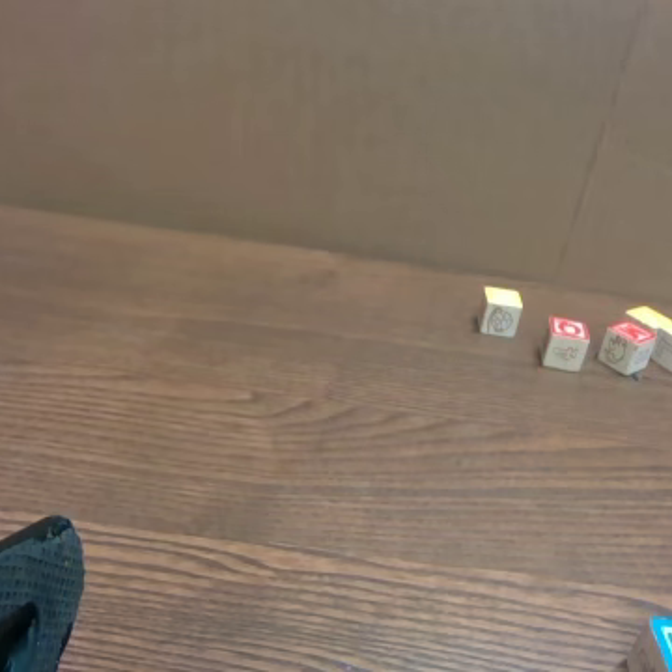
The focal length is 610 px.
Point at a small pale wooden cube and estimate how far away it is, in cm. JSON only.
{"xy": [568, 338], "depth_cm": 46.6}
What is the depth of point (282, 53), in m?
0.53
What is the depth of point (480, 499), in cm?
34.3
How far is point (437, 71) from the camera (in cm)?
52.9
